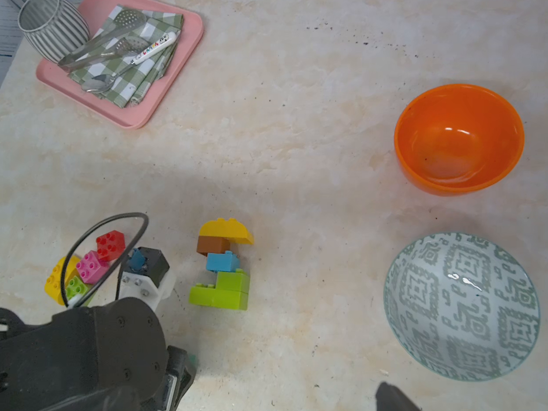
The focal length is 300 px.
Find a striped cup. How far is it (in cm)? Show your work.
Pixel: (51, 26)
Edges: (28, 41), (75, 8)
Apparent size = √((75 − 28)² + (41 − 8)²) = 57 px
Real size ≈ 9.3 cm
Depth = focal length × real size / apparent size = 300 × 9.3 / 57 = 48.9 cm
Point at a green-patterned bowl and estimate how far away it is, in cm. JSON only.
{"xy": [462, 306], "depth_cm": 28.3}
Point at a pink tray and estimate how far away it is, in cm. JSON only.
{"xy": [193, 31], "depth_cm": 48.5}
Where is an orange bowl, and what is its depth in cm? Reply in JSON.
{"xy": [458, 140], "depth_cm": 31.5}
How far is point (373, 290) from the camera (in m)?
0.322
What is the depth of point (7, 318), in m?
0.167
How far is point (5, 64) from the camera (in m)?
0.651
